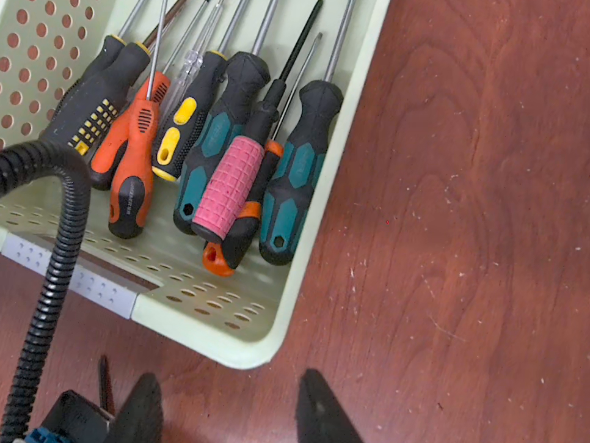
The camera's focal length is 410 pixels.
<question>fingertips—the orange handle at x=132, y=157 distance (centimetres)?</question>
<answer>About 18.9 centimetres straight-line.</answer>
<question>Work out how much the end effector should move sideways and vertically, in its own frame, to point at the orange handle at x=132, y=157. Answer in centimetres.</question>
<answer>Move the gripper 7.0 centimetres to the left and 2.5 centimetres down.</answer>
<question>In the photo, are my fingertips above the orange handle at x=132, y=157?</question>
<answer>No.</answer>
